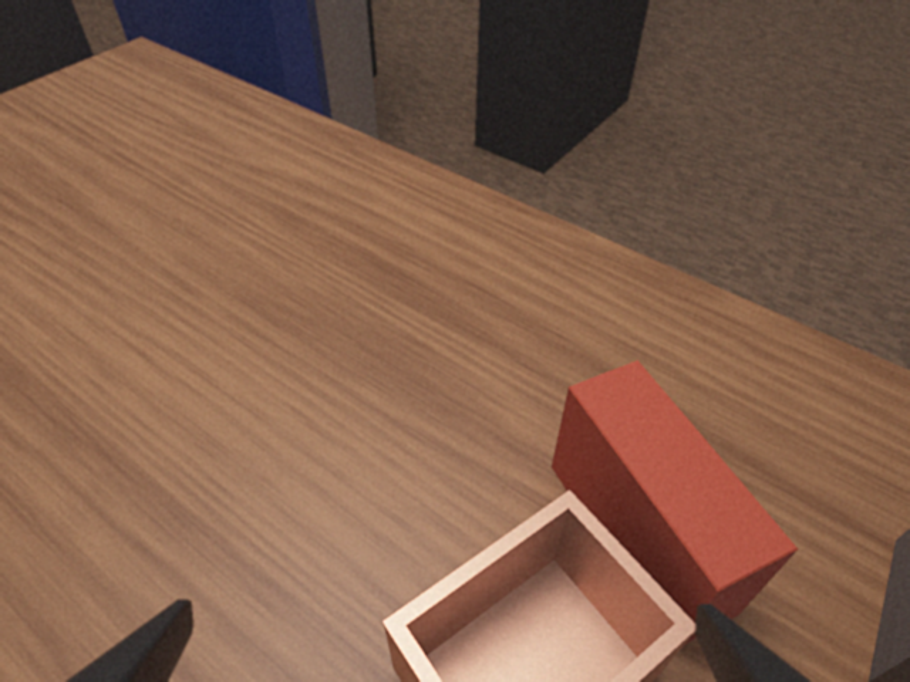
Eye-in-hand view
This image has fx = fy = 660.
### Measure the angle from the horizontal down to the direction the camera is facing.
48 degrees

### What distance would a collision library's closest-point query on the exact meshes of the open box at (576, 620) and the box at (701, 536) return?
10 millimeters

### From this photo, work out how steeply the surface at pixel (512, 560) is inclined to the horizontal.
90 degrees

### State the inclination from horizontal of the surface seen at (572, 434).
90 degrees

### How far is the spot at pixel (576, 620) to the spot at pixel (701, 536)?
83 millimeters

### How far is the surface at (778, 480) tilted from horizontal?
0 degrees

